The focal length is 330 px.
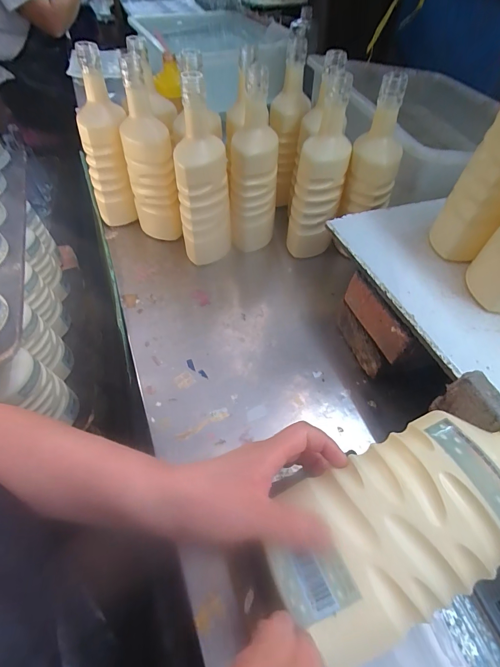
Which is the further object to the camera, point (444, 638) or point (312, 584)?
point (444, 638)

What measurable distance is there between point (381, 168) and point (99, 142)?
414 millimetres

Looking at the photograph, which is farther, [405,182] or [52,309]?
[52,309]

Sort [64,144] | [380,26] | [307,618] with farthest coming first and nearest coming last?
[64,144] > [380,26] > [307,618]

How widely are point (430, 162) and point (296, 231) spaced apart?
8.25 inches

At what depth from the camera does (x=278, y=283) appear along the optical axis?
555 millimetres

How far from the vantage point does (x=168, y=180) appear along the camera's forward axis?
1.675 feet

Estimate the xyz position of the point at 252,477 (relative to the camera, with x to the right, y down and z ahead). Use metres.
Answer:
(0.002, 0.104, 0.242)

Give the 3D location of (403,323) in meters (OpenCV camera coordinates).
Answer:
(0.167, -0.011, 0.364)

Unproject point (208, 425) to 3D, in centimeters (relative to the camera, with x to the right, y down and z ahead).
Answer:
(-5.0, 10.9, 39.5)

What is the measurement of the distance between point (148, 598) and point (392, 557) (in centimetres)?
17.9

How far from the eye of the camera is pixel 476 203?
362mm

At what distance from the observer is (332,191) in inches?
19.46

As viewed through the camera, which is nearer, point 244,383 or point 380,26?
point 244,383

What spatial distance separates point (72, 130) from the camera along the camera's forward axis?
3.455 ft

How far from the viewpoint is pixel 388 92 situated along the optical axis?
41.9 centimetres

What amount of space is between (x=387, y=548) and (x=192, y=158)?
1.493 ft

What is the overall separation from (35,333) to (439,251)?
0.657 metres

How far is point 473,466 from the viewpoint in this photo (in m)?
0.218

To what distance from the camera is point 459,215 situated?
0.386m

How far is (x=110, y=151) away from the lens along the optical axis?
514mm

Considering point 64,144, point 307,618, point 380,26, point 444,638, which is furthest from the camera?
point 64,144

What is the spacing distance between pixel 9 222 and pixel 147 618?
2.049ft
